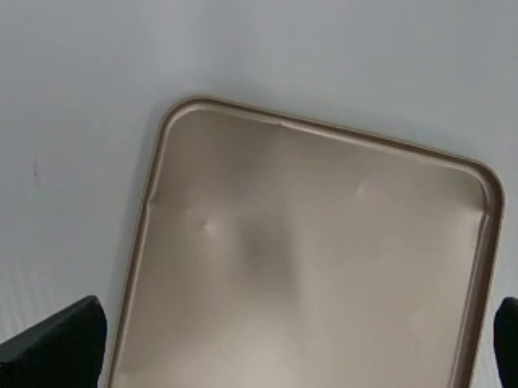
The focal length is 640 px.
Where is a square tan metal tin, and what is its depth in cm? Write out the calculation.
Location: (296, 349)
Endpoints: (131, 273), (476, 341)
Apparent size = sqrt((476 - 131)^2 + (341 - 273)^2) = 352 px
True size ≈ 18.9 cm
Distance from the camera = focal length * true size / apparent size = 640 * 18.9 / 352 = 34.4 cm
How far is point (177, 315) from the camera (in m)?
0.323
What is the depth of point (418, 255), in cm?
34.7
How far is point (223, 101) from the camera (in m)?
0.321
